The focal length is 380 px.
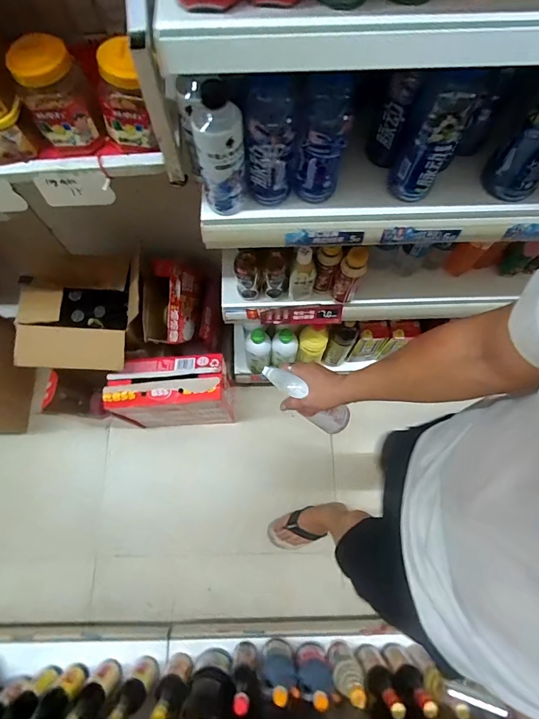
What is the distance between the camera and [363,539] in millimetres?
811

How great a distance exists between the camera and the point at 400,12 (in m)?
0.346

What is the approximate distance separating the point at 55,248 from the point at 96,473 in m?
0.766

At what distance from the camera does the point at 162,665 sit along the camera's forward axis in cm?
99.8

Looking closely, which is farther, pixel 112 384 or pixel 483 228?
pixel 112 384

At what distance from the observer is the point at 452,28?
348 millimetres

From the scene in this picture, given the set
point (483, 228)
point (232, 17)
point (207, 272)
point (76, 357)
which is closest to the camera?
point (232, 17)

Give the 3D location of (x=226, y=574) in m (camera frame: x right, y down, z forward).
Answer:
(-0.140, 0.689, 1.226)

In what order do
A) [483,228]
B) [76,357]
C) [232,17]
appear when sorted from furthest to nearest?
1. [76,357]
2. [483,228]
3. [232,17]

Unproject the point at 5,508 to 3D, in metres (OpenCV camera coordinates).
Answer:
(-0.906, 0.510, 1.276)

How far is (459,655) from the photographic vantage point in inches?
18.35

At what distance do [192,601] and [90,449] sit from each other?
1.978 feet

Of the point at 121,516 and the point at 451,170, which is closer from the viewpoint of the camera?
the point at 451,170

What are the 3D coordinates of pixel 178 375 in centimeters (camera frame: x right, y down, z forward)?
(-23.8, 4.1, 98.0)

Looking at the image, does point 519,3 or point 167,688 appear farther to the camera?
point 167,688

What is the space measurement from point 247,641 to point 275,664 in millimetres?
122

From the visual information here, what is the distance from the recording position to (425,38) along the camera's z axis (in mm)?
350

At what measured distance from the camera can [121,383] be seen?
0.963m

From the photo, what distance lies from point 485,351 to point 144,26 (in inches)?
19.42

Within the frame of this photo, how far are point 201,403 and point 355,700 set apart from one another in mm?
746

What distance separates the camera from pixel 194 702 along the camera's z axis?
842 mm

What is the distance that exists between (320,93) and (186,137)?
0.662 ft

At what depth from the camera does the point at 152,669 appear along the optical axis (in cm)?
99.1
